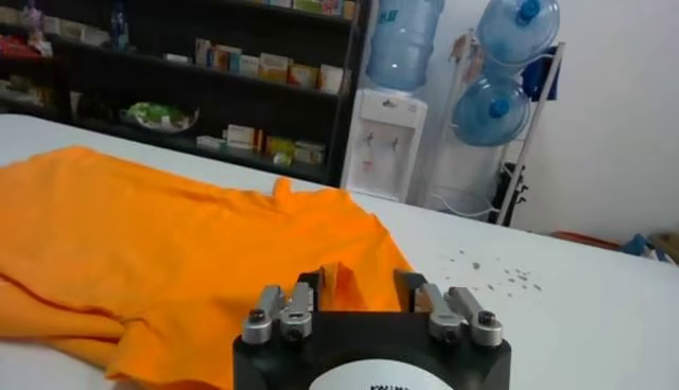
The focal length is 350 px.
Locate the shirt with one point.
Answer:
[159,244]

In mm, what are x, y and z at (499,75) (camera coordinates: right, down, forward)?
(639, -495, 1418)

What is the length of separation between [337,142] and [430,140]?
18.92 inches

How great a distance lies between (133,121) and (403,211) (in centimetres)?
177.5

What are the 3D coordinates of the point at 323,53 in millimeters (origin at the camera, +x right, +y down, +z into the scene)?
(-103, -717, 1738)

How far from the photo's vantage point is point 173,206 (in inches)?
17.27

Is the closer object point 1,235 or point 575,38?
point 1,235

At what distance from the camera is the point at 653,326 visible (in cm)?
36.7

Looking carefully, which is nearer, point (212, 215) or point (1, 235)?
point (1, 235)

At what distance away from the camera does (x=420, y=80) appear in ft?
4.819

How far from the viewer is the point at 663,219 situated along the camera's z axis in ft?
5.794

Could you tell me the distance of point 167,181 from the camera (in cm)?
48.6

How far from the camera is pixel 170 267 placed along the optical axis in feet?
1.064

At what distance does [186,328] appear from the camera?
0.258 metres

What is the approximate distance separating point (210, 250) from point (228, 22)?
1753 mm

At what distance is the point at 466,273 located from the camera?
0.403 m

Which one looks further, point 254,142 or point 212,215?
point 254,142

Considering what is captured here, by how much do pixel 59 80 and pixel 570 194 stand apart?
258.9cm
